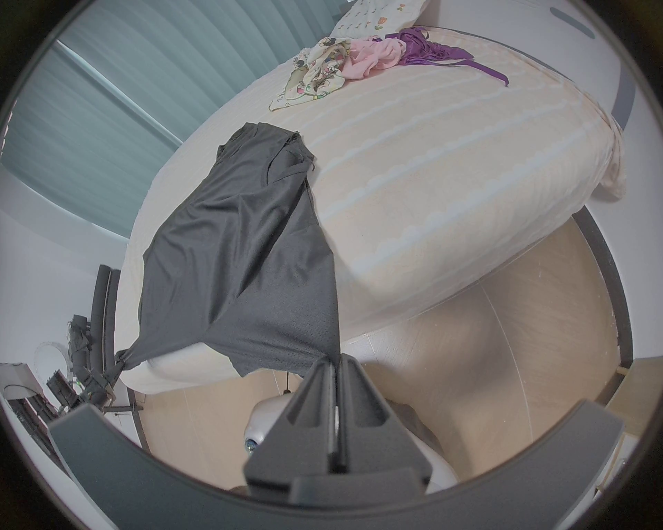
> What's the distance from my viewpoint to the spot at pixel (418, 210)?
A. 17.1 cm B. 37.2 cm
A
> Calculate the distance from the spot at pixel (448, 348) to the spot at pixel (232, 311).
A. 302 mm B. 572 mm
B
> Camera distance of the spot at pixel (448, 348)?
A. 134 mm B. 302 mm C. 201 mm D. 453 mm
D
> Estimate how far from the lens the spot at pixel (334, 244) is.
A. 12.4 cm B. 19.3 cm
B
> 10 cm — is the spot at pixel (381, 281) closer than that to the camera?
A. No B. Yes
A
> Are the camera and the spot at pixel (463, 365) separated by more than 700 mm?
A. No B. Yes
A
